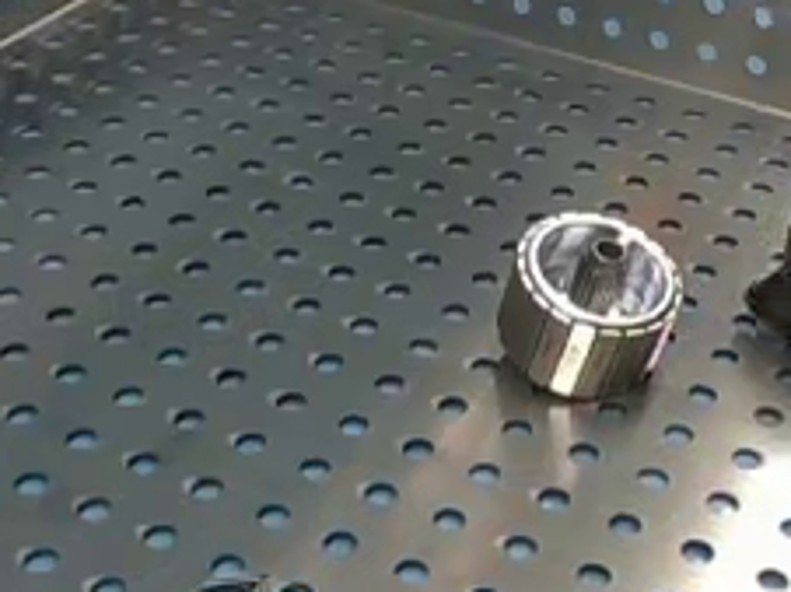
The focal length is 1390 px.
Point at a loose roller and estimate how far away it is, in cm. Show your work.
Location: (589, 299)
Opposite edges: (504, 284), (669, 333)
Size in the image = √((669 - 504)² + (333 - 284)²) = 172 px
Physical size ≈ 3.4 cm
Distance from the camera = focal length · physical size / size in the image = 1390 · 3.4 / 172 = 27.5 cm
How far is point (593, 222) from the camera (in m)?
0.291
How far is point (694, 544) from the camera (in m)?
0.256
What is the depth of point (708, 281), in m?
0.317
